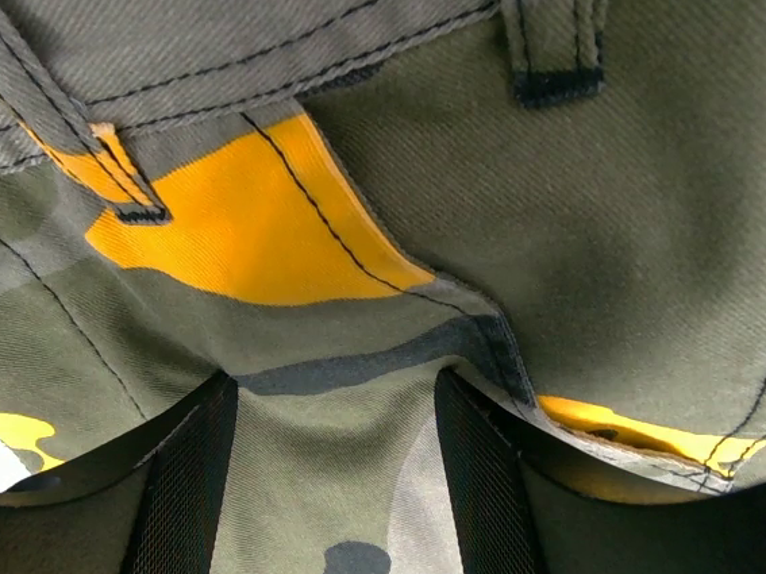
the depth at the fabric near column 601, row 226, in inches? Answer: 3.5 inches
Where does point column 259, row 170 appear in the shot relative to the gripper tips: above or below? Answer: Above
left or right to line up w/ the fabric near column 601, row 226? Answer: Right
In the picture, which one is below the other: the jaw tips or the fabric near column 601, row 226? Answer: The jaw tips
